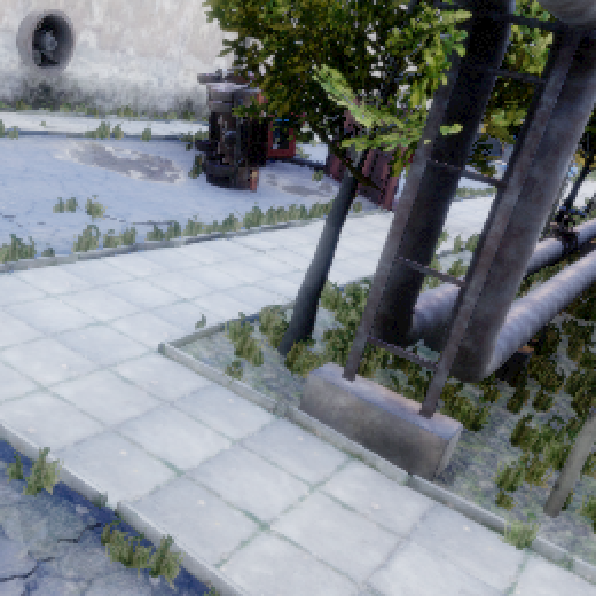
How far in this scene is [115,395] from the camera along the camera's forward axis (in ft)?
27.0

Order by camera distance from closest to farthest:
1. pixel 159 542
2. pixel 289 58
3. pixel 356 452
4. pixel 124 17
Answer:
pixel 159 542
pixel 356 452
pixel 289 58
pixel 124 17

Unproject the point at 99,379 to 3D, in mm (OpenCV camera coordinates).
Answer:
(-2401, 984, 8470)

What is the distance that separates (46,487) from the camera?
6.25 meters

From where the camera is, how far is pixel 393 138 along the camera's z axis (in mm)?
8448

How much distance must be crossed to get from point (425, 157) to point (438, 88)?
70cm

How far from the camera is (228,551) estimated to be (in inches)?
246

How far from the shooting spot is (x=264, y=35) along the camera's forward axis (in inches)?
384

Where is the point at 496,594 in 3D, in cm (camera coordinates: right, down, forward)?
(172, 268, 680)

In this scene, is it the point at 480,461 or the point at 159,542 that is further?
the point at 480,461

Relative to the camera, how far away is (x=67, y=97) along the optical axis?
27312 mm

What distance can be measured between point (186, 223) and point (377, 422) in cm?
914

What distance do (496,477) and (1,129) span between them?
1686 centimetres

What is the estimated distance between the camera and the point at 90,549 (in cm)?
574

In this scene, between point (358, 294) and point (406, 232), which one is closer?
point (406, 232)

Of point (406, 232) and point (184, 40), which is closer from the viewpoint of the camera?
point (406, 232)

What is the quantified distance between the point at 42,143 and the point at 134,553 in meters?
17.7

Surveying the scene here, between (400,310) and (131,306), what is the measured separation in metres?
4.15

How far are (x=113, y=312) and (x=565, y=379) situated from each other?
779 centimetres

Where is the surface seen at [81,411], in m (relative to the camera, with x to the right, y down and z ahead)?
(-2.38, 1.25, 7.68)

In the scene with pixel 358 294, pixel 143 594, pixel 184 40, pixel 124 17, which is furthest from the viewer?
pixel 184 40

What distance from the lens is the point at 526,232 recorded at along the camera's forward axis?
832cm

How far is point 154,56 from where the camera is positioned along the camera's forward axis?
1213 inches
